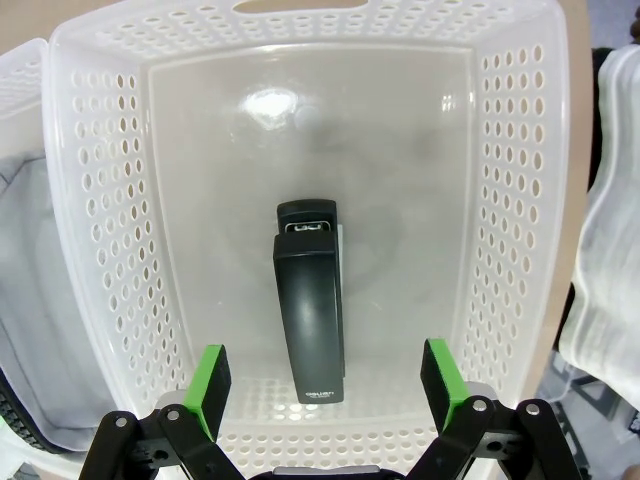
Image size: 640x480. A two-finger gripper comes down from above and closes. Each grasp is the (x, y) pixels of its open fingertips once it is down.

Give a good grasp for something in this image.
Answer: [[268, 308], [358, 303]]

